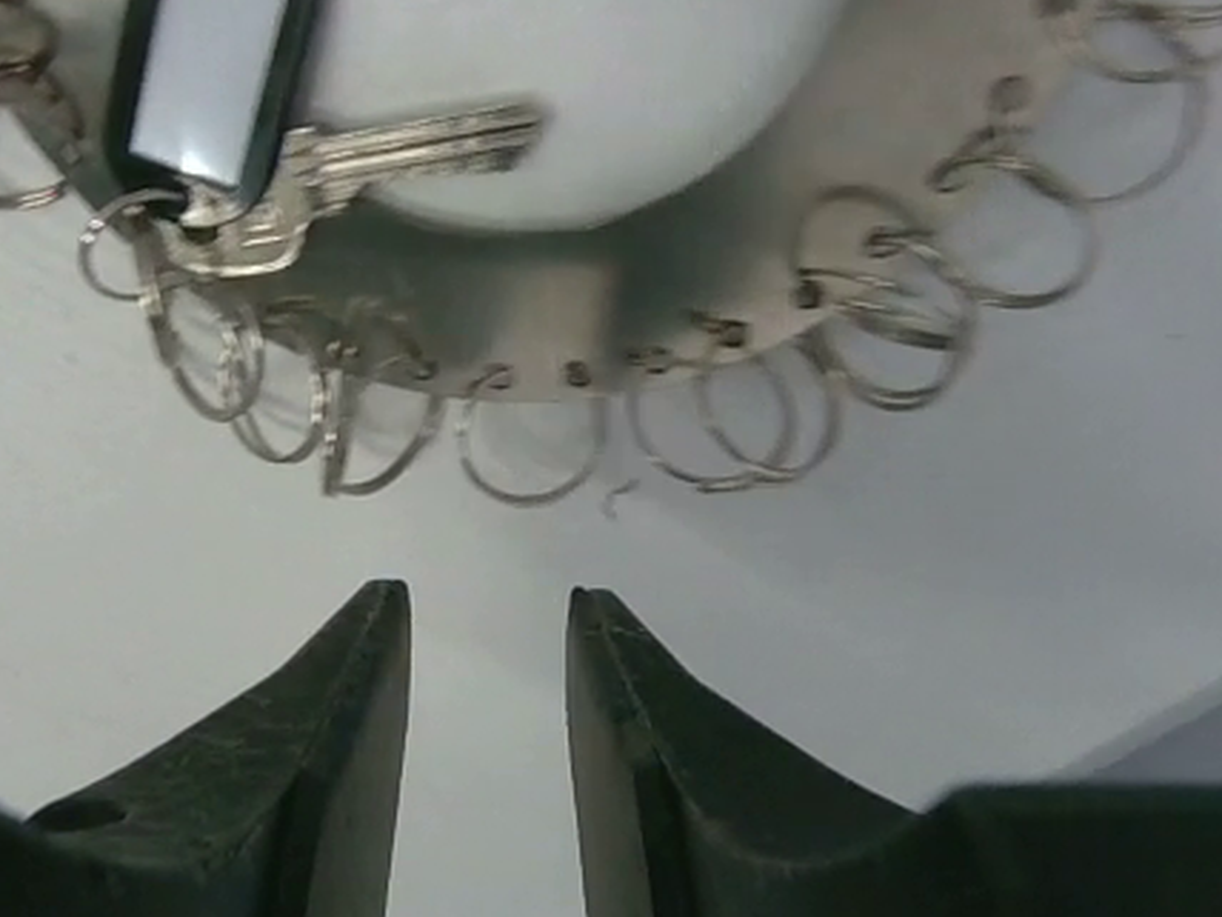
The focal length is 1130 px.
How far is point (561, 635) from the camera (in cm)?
20.2
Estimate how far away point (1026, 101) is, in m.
0.131
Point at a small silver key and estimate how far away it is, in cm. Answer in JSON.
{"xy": [326, 169], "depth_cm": 14.7}
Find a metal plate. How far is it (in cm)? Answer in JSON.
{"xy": [943, 21], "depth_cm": 12.7}
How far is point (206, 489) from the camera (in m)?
0.188
